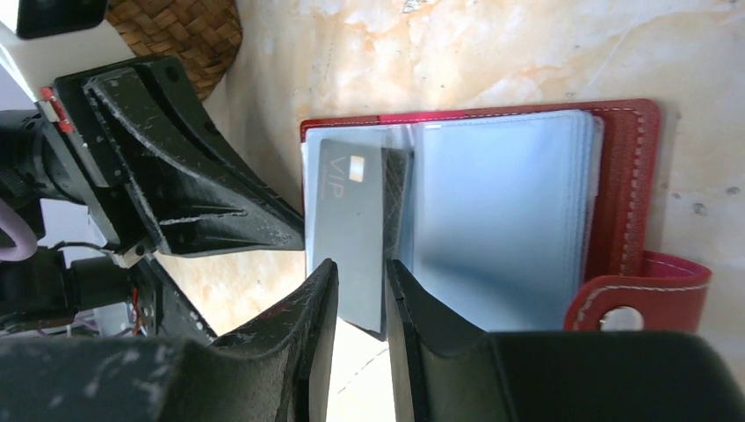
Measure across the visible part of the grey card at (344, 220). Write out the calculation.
Real span ≈ 8.5 cm
Edge pixels: (344, 141), (344, 320)
Span in the image = 320 - 141 = 179 px
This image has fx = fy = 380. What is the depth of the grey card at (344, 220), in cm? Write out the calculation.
Depth = focal length * real span / span in the image = 380 * 8.5 / 179 = 18.0 cm
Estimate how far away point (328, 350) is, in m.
0.116
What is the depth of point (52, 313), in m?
0.405
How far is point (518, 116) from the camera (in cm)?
12.0
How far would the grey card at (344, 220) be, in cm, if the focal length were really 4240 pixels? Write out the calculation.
Depth = focal length * real span / span in the image = 4240 * 8.5 / 179 = 201.3 cm
